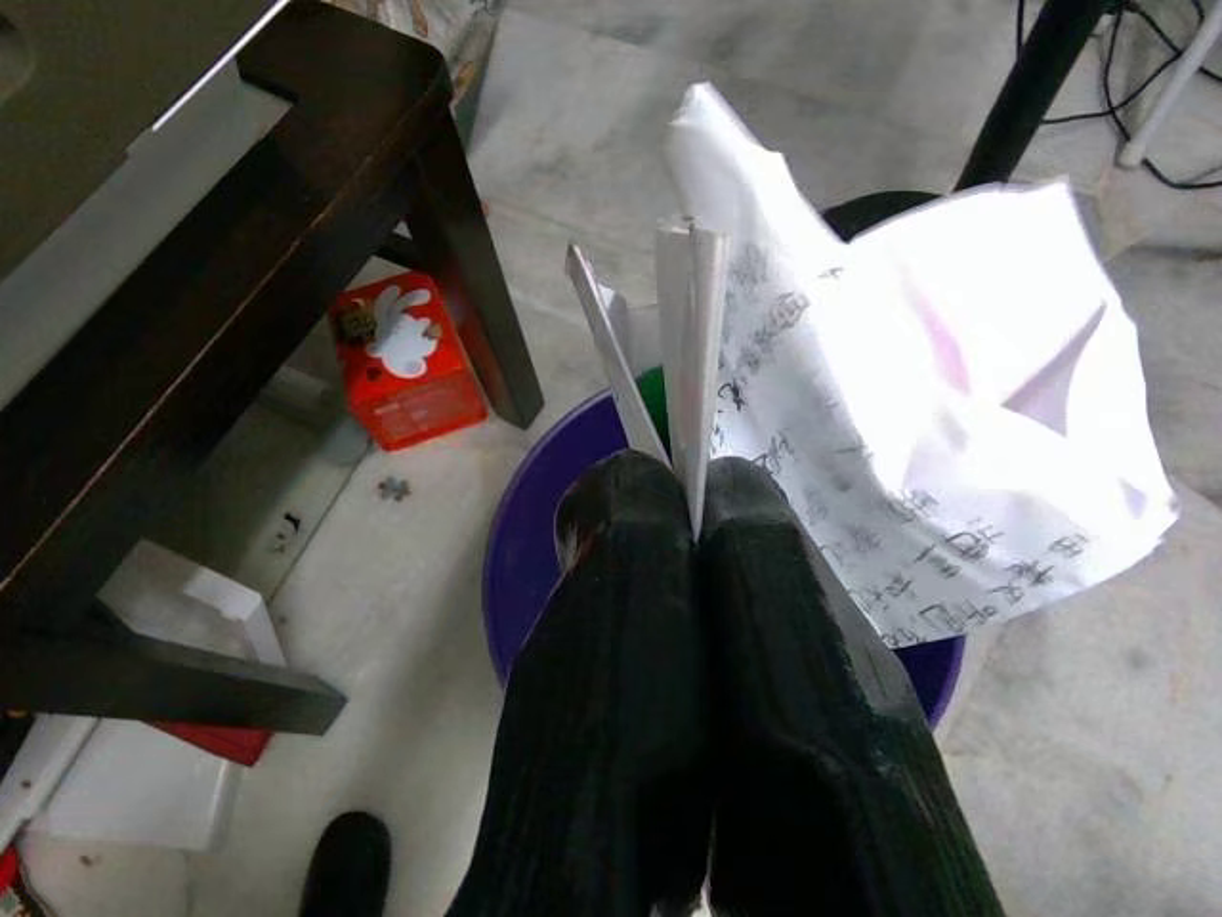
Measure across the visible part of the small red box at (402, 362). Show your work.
True span ≈ 15.6 cm
Edges: (376, 283), (427, 436)
Span in the image = √((427 - 376)² + (436 - 283)²) = 161 px
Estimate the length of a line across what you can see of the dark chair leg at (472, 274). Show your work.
True span ≈ 4.6 cm
Edges: (441, 284), (499, 266)
Span in the image = √((499 - 441)² + (284 - 266)²) = 61 px
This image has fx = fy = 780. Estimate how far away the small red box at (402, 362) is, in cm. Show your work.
Depth = focal length · true span / span in the image = 780 · 15.6 / 161 = 75.6 cm
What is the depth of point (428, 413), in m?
0.77
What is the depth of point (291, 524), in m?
0.78
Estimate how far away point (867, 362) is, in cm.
11.4
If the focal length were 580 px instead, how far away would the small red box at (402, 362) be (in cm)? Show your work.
Depth = focal length · true span / span in the image = 580 · 15.6 / 161 = 56.2 cm
